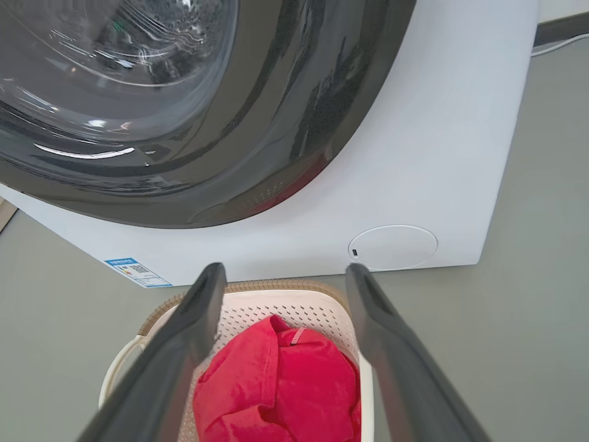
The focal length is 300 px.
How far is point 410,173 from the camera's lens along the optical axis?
27.4 cm

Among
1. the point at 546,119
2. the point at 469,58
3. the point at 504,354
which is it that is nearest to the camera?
the point at 469,58

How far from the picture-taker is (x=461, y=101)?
0.216m

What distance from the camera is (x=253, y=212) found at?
0.919 feet

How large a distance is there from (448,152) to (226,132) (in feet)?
0.598

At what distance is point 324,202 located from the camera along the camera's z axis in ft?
1.024

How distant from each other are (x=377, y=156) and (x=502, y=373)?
0.272 meters

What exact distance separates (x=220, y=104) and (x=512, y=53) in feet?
0.627

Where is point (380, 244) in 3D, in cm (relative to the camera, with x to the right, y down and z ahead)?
(10.3, 2.8, 36.7)

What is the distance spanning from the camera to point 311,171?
0.754 feet

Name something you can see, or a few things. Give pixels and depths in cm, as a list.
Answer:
- basket (286,304): 34.6 cm

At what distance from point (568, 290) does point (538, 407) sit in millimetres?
137

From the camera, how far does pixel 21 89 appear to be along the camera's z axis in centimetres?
25.6

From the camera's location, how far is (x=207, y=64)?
8.39 inches

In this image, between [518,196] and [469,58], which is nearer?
[469,58]

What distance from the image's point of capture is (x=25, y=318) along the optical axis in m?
0.635

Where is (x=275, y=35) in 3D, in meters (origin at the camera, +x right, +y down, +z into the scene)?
(-0.011, -0.103, 0.164)

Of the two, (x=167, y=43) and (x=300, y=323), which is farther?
(x=300, y=323)
